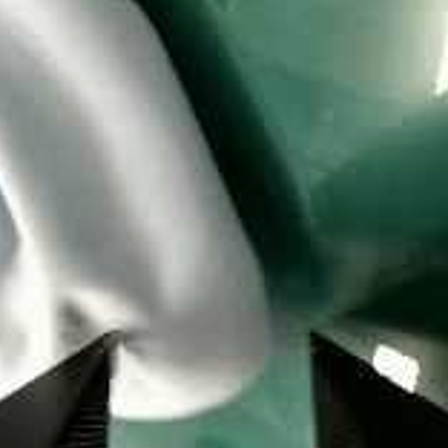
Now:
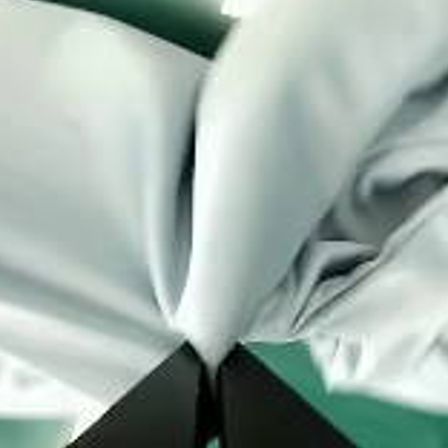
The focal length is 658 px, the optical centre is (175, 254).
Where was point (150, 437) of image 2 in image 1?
on the gripper
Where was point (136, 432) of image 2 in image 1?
on the gripper
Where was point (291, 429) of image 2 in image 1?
on the gripper
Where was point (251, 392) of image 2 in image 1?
on the gripper
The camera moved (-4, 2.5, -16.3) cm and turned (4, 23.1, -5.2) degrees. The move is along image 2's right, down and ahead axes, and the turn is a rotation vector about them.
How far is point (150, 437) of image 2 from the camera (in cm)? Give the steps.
Same point in image 1: it moves with the camera, so can't triangulate
Estimated depth ≈ 11.0 cm
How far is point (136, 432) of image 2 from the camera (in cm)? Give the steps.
Same point in image 1: it moves with the camera, so can't triangulate
Estimated depth ≈ 11.2 cm
